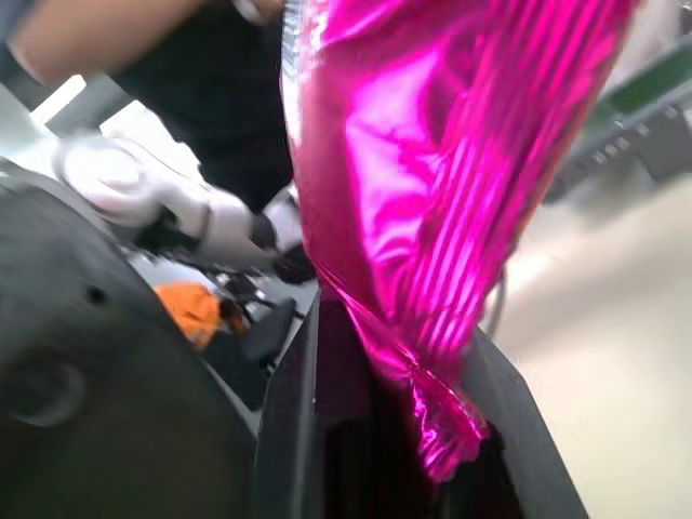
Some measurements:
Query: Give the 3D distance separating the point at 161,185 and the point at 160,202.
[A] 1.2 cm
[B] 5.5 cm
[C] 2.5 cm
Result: [A]
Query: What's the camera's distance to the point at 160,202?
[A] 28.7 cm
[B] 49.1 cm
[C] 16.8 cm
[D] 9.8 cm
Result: [A]
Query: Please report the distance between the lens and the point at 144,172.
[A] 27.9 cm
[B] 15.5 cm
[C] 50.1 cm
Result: [A]
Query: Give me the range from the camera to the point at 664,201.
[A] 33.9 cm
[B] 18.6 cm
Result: [A]
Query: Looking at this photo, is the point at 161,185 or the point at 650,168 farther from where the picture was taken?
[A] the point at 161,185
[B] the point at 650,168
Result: [B]
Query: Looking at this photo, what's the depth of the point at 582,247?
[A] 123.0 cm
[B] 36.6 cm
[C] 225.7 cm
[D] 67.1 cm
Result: [B]
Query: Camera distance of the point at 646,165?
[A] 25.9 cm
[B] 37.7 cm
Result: [B]
